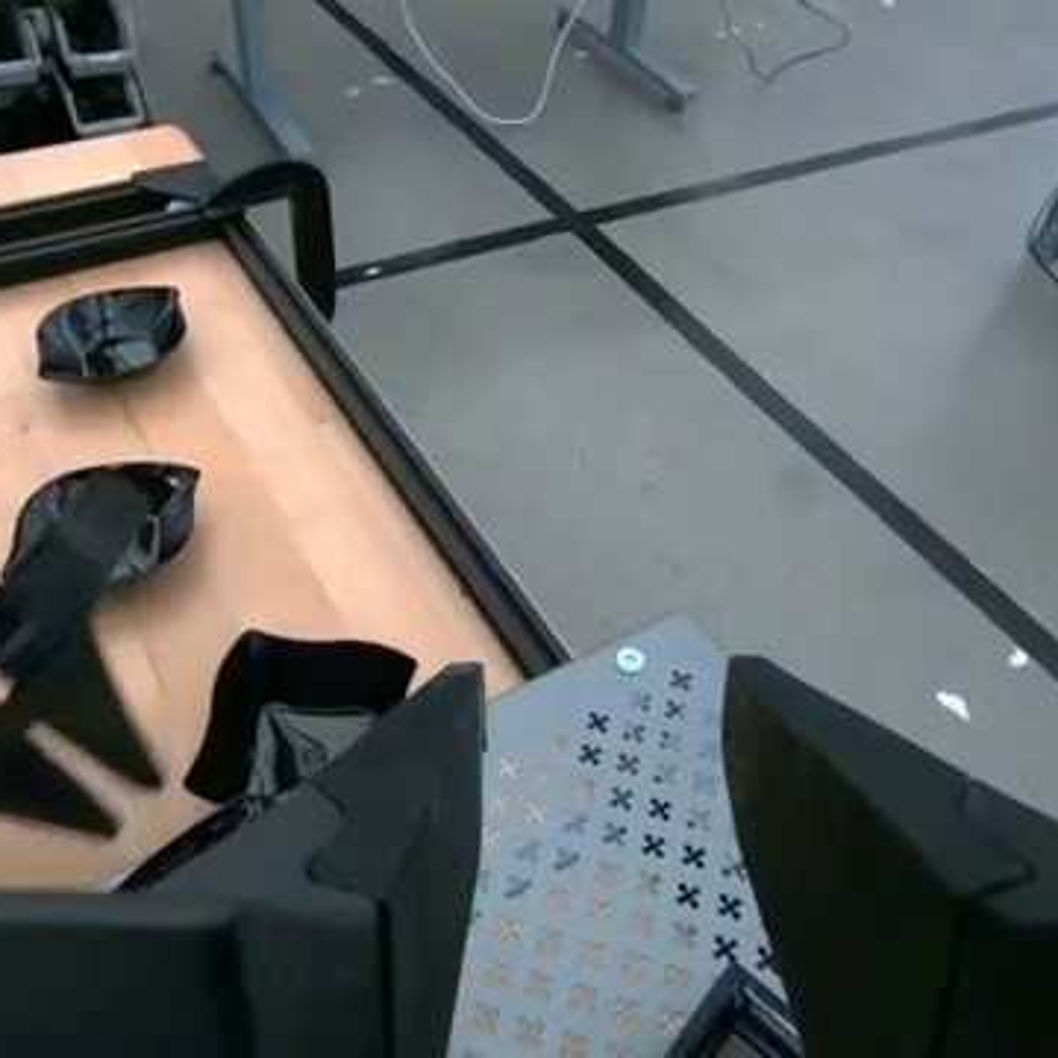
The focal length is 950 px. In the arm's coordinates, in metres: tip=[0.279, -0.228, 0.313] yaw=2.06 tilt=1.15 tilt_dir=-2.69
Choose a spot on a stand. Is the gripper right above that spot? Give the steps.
Stand: pixel (589, 794)
Where the gripper would land: below the image
Error right in the image ≈ 0.027 m
Error up in the image ≈ 0.078 m
Image right, in the arm's axes = (cos(yaw), sin(yaw)) = (cos(2.06), sin(2.06)) = (-0.470, 0.883)
Image up, in the arm's axes = (-sin(yaw), cos(yaw)) = (-0.883, -0.470)
Move = error right × image right + error up × image up = 0.027 × (-0.470, 0.883) + 0.078 × (-0.883, -0.470) = (-0.082, -0.013) m
Goal = tip + move = (0.279, -0.228) + (-0.082, -0.013) = (0.197, -0.241) m
Length of the move = √((-0.082)² + (-0.013)²) = 0.083 m
Lined up (within 0.02 m)? 0.083 ≥ 0.02, so no
